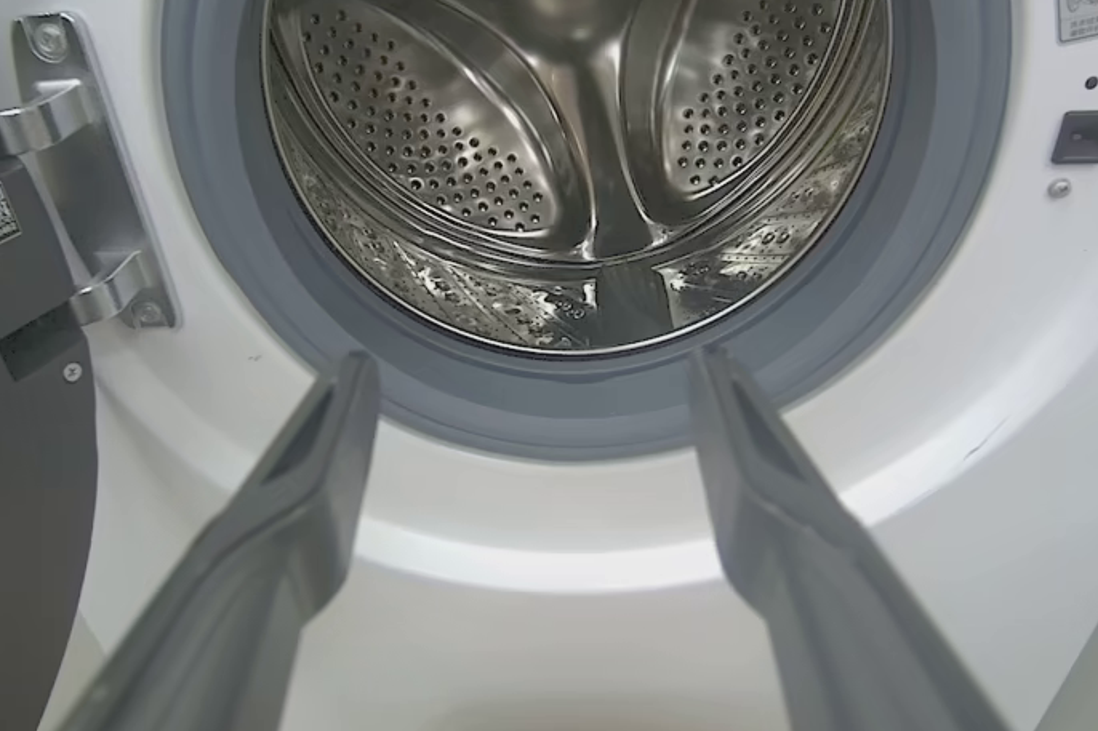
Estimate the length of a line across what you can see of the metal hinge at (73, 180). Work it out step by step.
Real size ≈ 12.5 cm
Endpoints: (20, 18), (118, 317)
Size in pixels = √((118 - 20)² + (317 - 18)²) = 315 px
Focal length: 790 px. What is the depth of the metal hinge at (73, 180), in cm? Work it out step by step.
Distance from the camera = focal length · real size / size in pixels = 790 · 12.5 / 315 = 31.3 cm
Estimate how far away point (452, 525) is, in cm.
44.3
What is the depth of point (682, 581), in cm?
43.8
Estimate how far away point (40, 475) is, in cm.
31.4
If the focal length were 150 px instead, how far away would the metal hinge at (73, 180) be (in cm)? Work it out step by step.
Distance from the camera = focal length · real size / size in pixels = 150 · 12.5 / 315 = 6.0 cm
